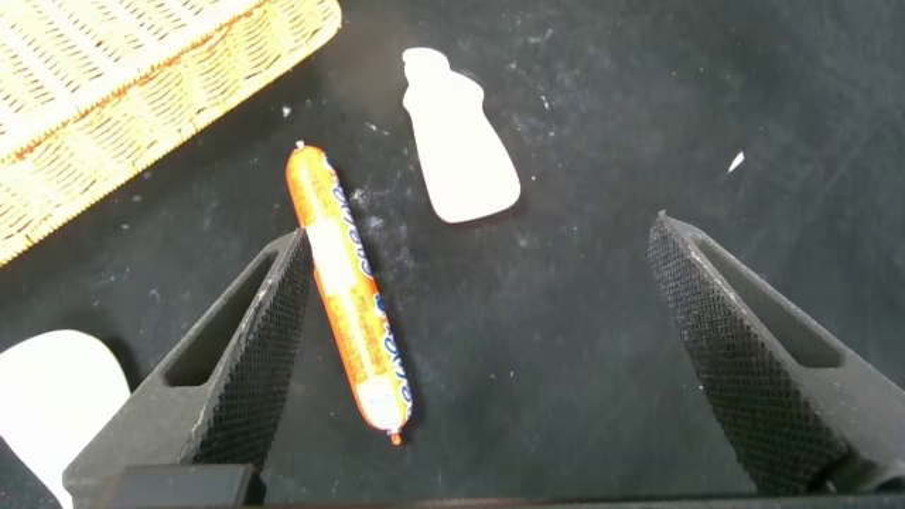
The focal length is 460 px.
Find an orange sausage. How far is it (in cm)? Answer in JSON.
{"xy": [349, 289], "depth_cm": 24.2}
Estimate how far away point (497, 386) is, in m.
0.26
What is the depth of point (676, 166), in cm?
32.4
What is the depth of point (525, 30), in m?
0.34
